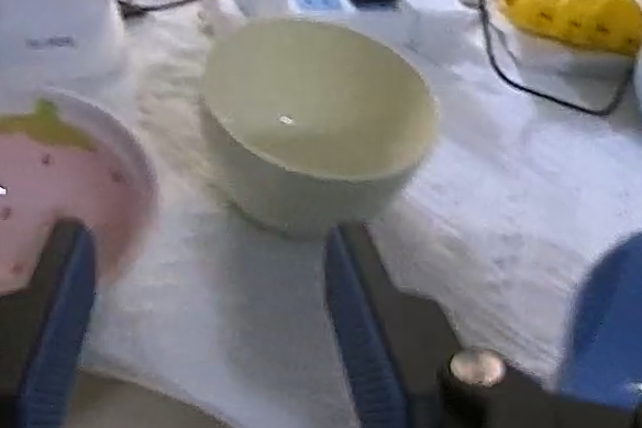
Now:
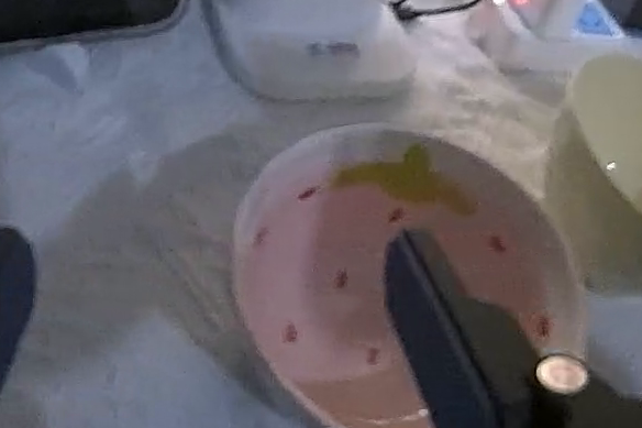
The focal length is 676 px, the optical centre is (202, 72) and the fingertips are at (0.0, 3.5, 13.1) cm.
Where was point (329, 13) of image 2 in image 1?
[47, 14]
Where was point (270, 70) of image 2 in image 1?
out of view
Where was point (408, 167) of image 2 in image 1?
[42, 118]
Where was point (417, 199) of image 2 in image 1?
[58, 144]
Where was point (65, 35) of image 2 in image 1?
out of view
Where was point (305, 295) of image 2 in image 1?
out of view
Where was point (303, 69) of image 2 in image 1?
[24, 60]
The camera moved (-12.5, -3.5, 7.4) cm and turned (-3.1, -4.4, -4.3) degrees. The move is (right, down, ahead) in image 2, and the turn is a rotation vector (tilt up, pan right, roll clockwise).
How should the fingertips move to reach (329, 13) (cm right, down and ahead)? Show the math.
In image 1: (47, 14)
Lens distortion: small
Without the rotation = (47, 14) rotated by (3.1, 4.4, 4.3) degrees = (106, -31)
Disparity in x = 106 - 329 = -223 px
Pixels from centre = 106 - 202 = -96 px
Depth = (focal length × move right - pixels from centre × move ahead) / disparity = (676 × (-12.5) - (-96) × 7.4) / (-223) = (-8450 - (-710.4)) / (-223) = -7739.6 / (-223) = 34.7 cm
Right of the camera = (x - centre x) × depth / focal length = (329 - 202) × 34.7 / 676 = 6.5 cm
Down from the camera = (y - centre y) × depth / focal length = (13 - 72) × 34.7 / 676 = -3.0 cm
Offset = (right, down, depth) - fingertips = (6.5, -3.0, 34.7) - (0.0, 3.5, 13.1) = (6.5, -6.5, 21.6) cm
Between the fingers? no
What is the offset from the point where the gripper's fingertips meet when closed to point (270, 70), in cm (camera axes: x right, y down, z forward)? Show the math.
In image 1: out of view, so can't triangulate
Estimated depth ≈ 32.2 cm
Right of the camera = (x - centre x) × depth / focal length = (270 - 202) × 32.2 / 676 = 3.2 cm
Down from the camera = (y - centre y) × depth / focal length = (70 - 72) × 32.2 / 676 = -0.1 cm
Offset = (right, down, depth) - fingertips = (3.2, -0.1, 32.2) - (0.0, 3.5, 13.1) = (3.2, -3.6, 19.1) cm
Between the fingers? no
